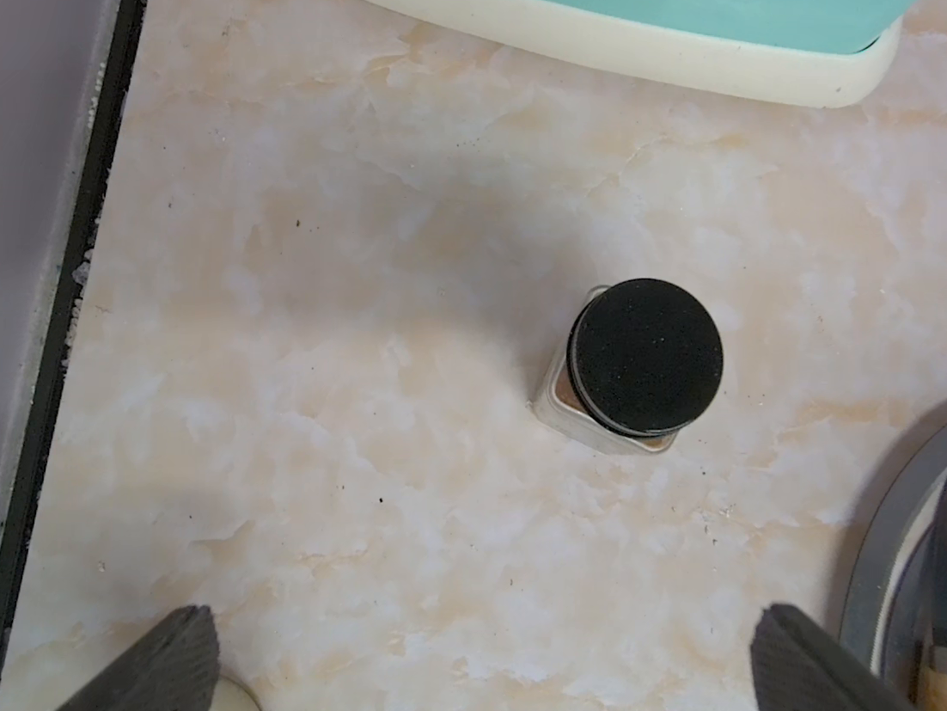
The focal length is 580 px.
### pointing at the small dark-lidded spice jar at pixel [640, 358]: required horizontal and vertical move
The move is 2 in right and 0 in up.

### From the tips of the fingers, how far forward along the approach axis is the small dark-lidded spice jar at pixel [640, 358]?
It's 3 in.

